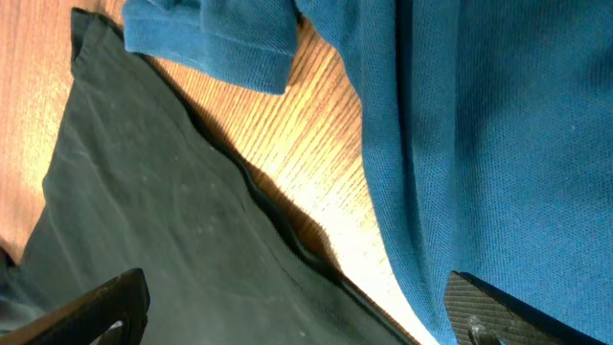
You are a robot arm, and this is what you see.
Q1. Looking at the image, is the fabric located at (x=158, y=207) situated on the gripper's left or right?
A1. The answer is left.

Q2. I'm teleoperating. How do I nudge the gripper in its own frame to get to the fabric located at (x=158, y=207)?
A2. Shift 4.2 in to the left, 1.9 in down and 4.9 in forward.

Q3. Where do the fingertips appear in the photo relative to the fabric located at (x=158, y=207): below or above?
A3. The fingertips appear below the fabric located at (x=158, y=207) in the photo.

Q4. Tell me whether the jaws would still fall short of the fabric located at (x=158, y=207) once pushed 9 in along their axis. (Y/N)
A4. N

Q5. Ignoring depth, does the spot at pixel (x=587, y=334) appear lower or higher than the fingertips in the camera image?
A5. The spot at pixel (x=587, y=334) is lower in the camera image.

